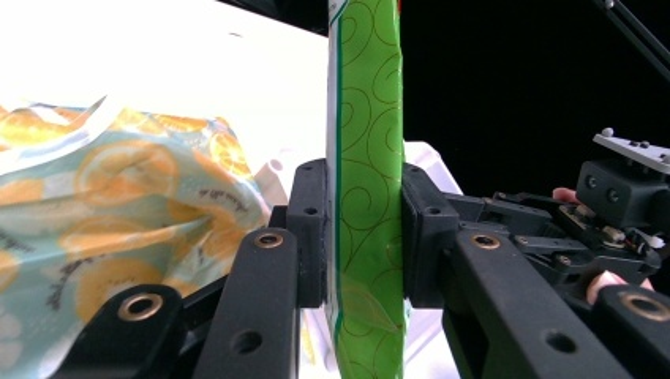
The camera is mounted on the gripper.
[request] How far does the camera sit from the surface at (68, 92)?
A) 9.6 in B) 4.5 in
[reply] A) 9.6 in
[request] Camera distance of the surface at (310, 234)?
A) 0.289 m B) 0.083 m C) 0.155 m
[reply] B) 0.083 m
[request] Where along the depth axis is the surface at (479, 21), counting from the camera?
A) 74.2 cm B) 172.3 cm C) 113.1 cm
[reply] C) 113.1 cm
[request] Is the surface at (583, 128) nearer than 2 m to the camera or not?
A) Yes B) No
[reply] A) Yes
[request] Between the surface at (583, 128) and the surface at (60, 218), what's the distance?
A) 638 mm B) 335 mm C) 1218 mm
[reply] C) 1218 mm
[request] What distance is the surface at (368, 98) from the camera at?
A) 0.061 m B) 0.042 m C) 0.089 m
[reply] C) 0.089 m
